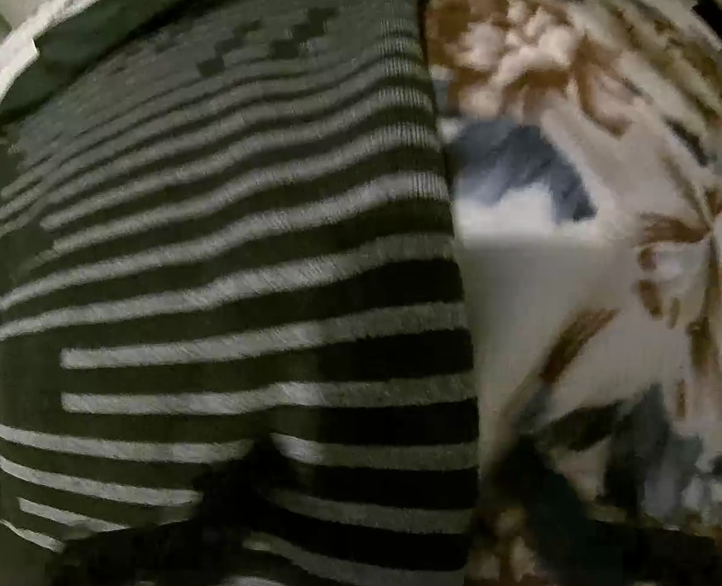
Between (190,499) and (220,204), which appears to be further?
(220,204)

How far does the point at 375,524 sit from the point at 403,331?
0.048m

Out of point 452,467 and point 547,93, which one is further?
point 547,93

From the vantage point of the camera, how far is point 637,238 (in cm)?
8.3

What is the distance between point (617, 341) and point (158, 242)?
5.57 inches

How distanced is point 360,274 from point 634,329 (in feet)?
0.244

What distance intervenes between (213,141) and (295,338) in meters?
0.082

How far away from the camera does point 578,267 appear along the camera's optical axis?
8.3 centimetres

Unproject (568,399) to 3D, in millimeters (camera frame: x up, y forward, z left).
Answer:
(-25, 76, -50)

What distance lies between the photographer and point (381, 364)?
0.087 m

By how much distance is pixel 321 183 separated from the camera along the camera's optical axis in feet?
0.361

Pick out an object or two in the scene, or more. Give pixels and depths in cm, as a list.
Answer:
- floral cloth [655, 268]: 8.0 cm

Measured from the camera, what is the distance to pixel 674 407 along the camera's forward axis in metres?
0.068

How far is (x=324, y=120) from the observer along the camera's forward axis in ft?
0.388

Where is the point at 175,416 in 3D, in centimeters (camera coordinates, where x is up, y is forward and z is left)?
(-3.6, 9.8, 5.8)

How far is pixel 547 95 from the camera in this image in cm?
10.2

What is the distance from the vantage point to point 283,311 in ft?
0.331
